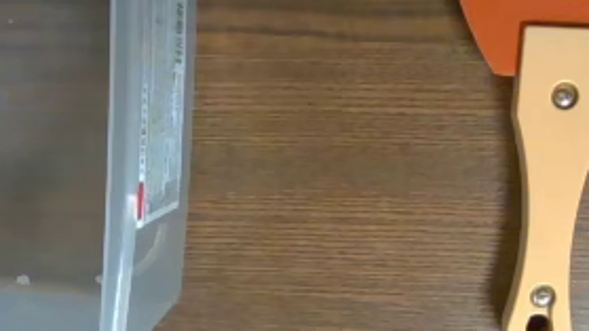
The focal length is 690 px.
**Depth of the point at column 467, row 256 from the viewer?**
From the lens, the point at column 467, row 256 is about 0.274 meters away.

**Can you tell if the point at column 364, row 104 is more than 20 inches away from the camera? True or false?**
False

